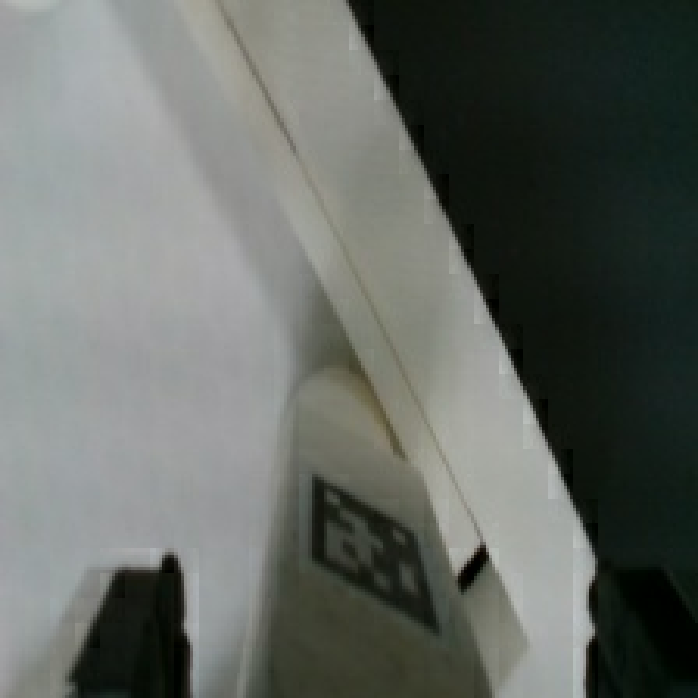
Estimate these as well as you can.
As seen in the photo, which lies farther from the camera: pixel (188, 584) or pixel (306, 169)? pixel (188, 584)
distance camera the leg seen at (375, 531)
Report lengths in centimetres. A rough figure will do. Number only. 9
Pixel (257, 540): more than 30 cm from the lens or not? (yes/no) no
Can you see whether pixel (331, 459) or pixel (540, 229) is farther from the camera? pixel (540, 229)
what depth is pixel (493, 431) at
Report lengths in centimetres. A rough figure will do. Number only. 12
What is the distance between the camera and pixel (250, 275), in centimetres? A rough figure will do. Number only. 14
How far apart are the leg seen at (375, 531) and pixel (257, 540) in real space, point to point, in centimetres? A rough figure will do. Number only. 7
